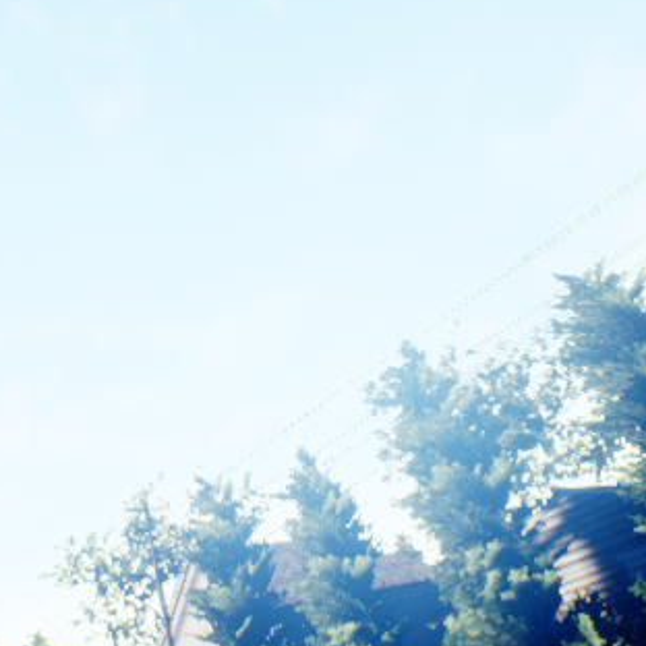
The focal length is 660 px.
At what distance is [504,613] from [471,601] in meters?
1.23

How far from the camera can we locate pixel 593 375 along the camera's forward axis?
15742 mm

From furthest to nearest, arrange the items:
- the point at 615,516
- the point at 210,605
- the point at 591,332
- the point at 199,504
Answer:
the point at 199,504 > the point at 210,605 > the point at 615,516 > the point at 591,332

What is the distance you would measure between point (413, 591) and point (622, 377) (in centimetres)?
2521

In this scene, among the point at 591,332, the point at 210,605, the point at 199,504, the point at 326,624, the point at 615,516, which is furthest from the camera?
the point at 199,504

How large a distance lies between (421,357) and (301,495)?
650 centimetres

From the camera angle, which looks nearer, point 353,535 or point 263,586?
point 353,535

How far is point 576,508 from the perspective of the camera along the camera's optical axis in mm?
20499

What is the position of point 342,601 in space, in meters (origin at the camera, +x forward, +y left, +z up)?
(20.68, -0.57, -8.90)

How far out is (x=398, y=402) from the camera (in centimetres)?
2068

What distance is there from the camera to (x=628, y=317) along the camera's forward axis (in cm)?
1642

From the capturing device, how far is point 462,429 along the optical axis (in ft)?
62.9

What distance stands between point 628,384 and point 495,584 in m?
6.07

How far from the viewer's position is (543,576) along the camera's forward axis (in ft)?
53.2

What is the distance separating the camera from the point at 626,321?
16.4 metres

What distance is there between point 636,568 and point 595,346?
735 cm

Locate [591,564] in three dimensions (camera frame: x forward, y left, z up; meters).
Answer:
(19.95, -7.87, -7.28)

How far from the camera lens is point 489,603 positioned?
56.4ft

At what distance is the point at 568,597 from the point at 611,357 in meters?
8.16

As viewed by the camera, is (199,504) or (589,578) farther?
(199,504)

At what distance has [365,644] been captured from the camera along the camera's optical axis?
19.8 m

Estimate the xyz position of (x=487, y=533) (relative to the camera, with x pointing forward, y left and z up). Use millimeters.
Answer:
(17564, -4273, -5649)

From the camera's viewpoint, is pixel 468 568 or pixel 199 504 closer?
pixel 468 568
